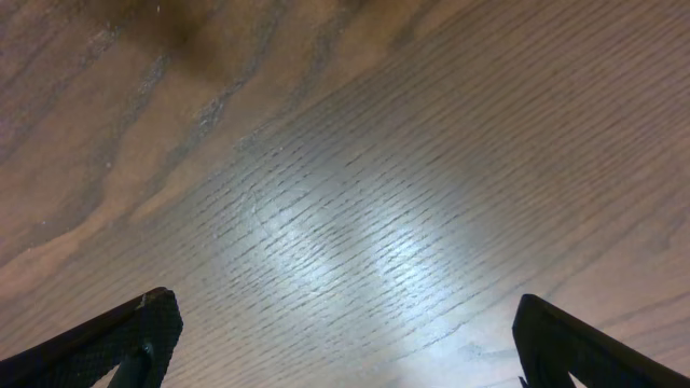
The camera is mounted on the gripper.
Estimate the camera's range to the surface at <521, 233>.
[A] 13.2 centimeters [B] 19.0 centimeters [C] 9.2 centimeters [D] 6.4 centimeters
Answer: [B]
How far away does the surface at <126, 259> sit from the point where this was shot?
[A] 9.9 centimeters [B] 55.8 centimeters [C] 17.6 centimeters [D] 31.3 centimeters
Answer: [C]
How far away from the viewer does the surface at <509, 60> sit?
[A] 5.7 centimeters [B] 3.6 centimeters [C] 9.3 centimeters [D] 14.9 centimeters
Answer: [D]
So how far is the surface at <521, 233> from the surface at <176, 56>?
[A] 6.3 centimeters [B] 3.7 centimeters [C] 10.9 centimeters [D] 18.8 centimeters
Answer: [D]
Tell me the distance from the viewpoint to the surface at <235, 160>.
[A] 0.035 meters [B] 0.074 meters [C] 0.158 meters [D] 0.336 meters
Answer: [C]
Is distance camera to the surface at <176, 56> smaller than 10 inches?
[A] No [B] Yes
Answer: [B]
